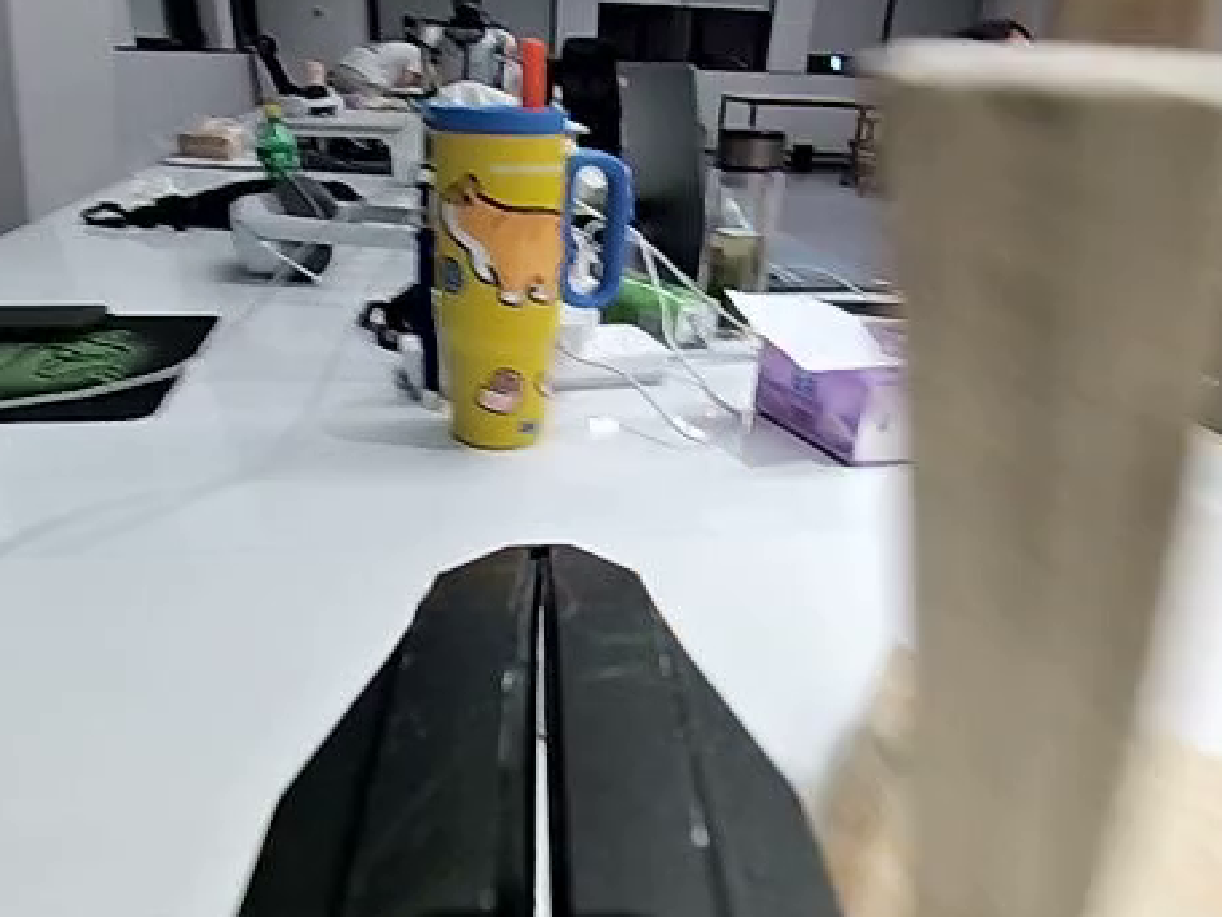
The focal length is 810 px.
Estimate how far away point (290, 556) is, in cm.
41.5
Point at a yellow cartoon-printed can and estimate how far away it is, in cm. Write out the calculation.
Pixel: (502, 167)
Opposite edges: (527, 109), (541, 425)
Span in pixels = √((541 − 527)² + (425 − 109)²) = 316 px
Physical span ≈ 19.4 cm
Depth = focal length × physical span ÷ span in pixels = 810 × 19.4 ÷ 316 = 49.7 cm
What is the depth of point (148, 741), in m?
0.299
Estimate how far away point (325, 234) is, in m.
0.894
